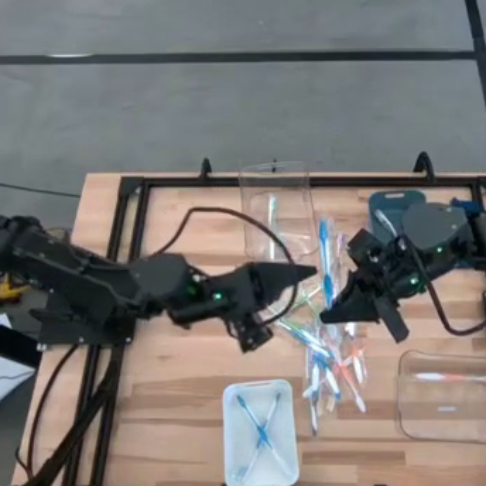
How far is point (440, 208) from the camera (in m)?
0.537
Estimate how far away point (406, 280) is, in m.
0.597
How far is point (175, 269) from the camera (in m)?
0.545
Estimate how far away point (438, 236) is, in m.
0.522
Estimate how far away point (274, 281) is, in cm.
59.6
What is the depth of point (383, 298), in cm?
55.3
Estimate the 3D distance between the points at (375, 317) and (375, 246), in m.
0.102
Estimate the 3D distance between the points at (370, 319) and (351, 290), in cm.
4.9
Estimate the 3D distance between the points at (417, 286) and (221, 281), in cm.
26.5
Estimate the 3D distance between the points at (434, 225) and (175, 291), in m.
0.321
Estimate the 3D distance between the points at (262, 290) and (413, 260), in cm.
20.3
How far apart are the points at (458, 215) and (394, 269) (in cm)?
11.0
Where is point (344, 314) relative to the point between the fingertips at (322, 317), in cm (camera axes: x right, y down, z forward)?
2.9, -0.6, -1.5
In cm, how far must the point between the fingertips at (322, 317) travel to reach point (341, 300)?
3.6
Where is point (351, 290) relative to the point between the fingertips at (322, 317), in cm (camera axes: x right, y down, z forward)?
4.0, -3.8, -0.4
